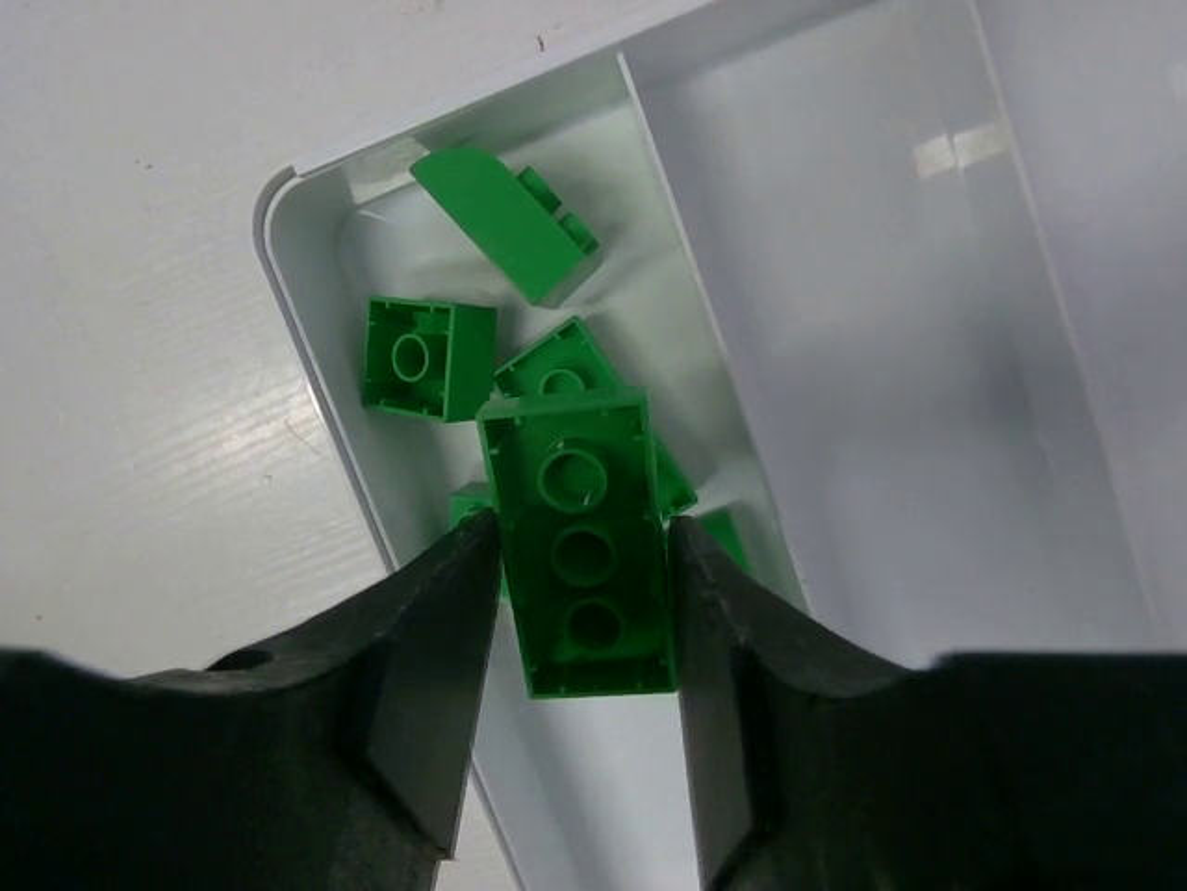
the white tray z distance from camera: 210 millimetres
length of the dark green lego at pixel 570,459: 60 millimetres
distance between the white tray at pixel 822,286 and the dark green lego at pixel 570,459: 111 millimetres
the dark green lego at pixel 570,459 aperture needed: 30 millimetres
